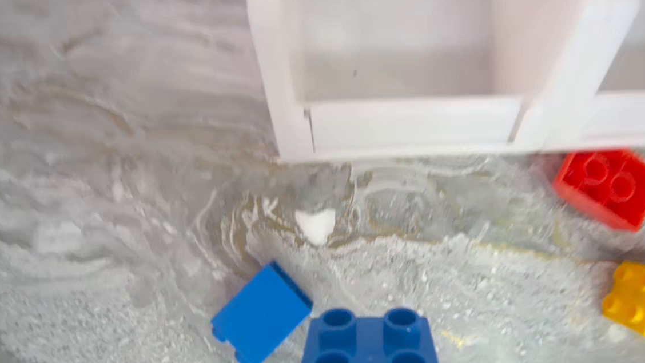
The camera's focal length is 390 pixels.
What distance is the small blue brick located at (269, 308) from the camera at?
188 mm.
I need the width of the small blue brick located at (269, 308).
41 mm.
